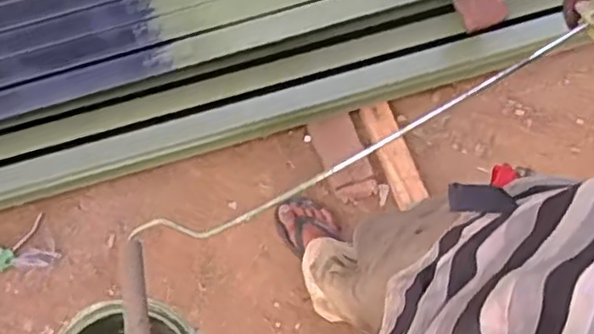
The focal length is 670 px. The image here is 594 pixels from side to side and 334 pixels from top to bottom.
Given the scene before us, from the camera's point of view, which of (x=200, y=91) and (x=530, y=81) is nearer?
(x=200, y=91)

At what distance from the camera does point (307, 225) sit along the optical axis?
137.4 centimetres

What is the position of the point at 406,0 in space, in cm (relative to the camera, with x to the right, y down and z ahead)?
(22.3, -34.3, 136.8)

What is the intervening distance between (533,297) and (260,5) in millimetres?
1080

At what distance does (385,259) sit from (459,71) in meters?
0.83

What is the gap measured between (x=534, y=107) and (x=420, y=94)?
0.27 metres

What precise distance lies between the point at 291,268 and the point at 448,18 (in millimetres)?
611

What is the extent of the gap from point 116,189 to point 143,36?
352mm

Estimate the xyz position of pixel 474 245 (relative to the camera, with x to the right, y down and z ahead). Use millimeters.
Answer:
(120, 52, 470)

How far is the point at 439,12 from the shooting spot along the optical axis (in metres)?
1.39

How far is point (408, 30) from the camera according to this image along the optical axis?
1402mm

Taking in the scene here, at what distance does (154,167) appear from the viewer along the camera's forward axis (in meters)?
1.44

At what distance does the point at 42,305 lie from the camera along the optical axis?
1341 mm

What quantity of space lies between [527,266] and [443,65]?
110.9 centimetres

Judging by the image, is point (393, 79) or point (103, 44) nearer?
point (103, 44)

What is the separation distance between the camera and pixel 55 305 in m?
1.35

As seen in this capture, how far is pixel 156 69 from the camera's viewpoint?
50.41 inches

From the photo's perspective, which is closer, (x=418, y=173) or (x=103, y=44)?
(x=103, y=44)

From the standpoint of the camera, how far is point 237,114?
1.42m

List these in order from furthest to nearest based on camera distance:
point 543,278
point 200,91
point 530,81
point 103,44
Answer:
point 530,81, point 200,91, point 103,44, point 543,278

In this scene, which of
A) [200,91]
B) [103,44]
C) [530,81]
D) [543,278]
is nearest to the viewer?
[543,278]

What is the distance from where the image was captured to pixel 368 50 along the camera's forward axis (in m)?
1.41

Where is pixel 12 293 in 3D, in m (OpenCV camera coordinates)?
(-0.577, 0.256, 1.345)
